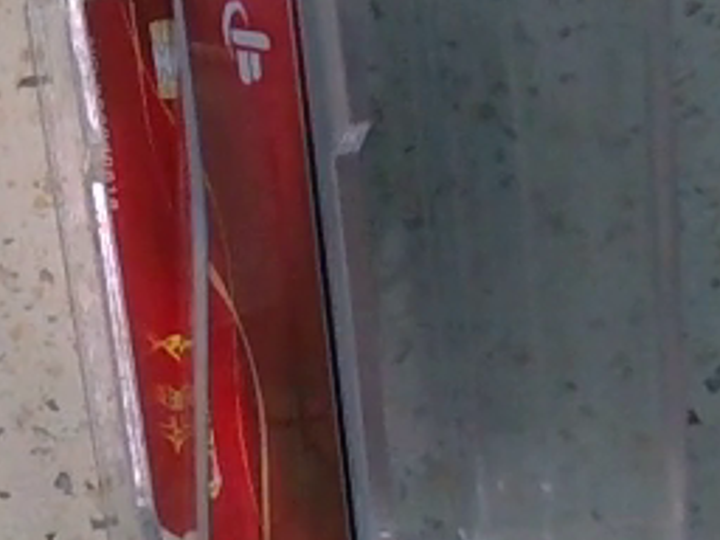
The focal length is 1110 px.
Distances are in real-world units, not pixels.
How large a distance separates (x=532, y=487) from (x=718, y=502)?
31 millimetres

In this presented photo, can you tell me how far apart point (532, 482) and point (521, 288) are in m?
0.03

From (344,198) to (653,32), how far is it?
0.07 m

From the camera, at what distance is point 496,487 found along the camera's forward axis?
0.20m

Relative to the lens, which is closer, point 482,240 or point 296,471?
point 296,471

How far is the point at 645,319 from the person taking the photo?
0.619ft

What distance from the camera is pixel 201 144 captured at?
0.14 m

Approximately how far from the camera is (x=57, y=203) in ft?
0.60

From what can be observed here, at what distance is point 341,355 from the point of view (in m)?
0.14

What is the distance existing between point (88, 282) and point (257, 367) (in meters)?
0.05

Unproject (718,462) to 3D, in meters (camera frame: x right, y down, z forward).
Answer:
(0.059, 0.032, 0.194)

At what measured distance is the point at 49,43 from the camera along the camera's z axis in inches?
6.97

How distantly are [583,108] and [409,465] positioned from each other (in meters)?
0.07

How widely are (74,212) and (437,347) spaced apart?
0.07 m

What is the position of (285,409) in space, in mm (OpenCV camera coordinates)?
(-10, 19, 148)

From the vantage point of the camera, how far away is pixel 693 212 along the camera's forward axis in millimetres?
185

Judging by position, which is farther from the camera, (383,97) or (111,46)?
(383,97)

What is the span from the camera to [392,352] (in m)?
0.19

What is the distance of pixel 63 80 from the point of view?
7.02 inches

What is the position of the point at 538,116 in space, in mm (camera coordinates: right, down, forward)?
(28, -24, 181)

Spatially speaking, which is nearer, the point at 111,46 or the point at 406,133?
the point at 111,46
